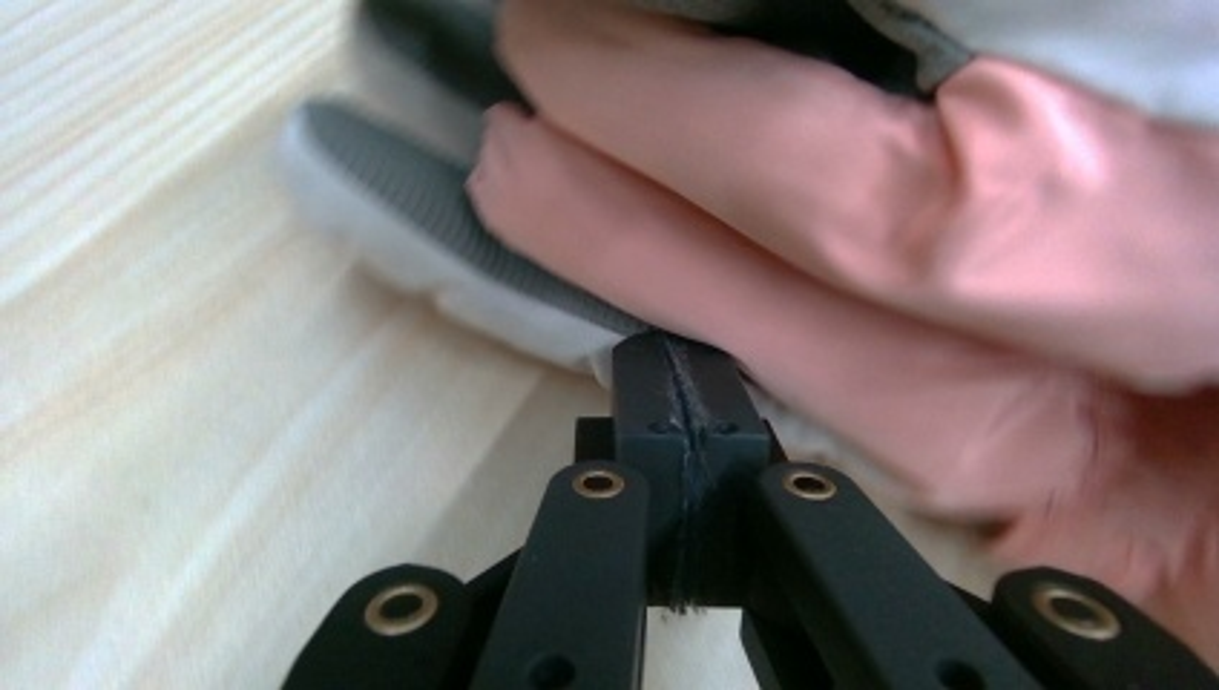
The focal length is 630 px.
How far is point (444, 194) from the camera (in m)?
0.103
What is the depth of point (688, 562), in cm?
8.0
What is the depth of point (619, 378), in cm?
9.0
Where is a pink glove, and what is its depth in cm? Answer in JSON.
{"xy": [941, 263], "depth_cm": 9.0}
